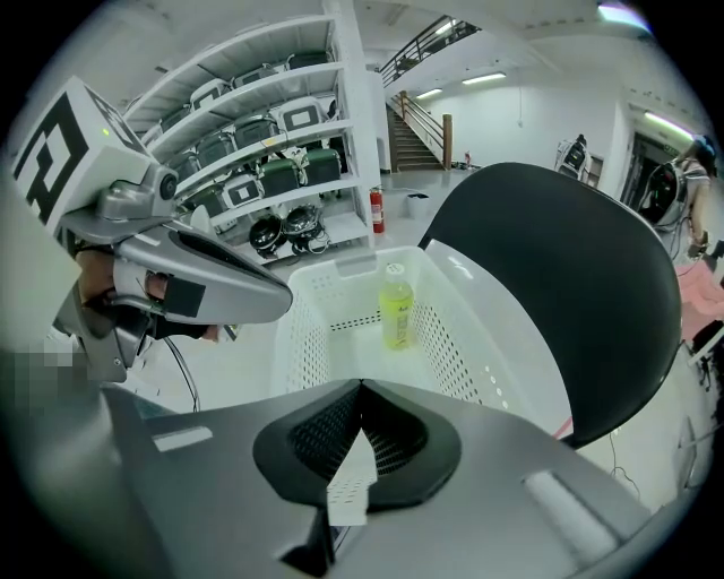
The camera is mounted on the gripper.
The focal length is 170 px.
1. the surface at x=283, y=325 or the surface at x=430, y=249 nearer to camera
the surface at x=283, y=325
2. the surface at x=319, y=333 or the surface at x=238, y=397 nearer to camera
the surface at x=319, y=333
3. the surface at x=378, y=144 or the surface at x=466, y=149 nearer to camera
the surface at x=378, y=144
4. What's the depth of the surface at x=253, y=333 in this frame? Give it in cm. No need to be exact.
104 centimeters
5. Please estimate how far the surface at x=238, y=397 lies from the surface at x=283, y=325. Give it in cm. No need to be exact.
93 centimeters
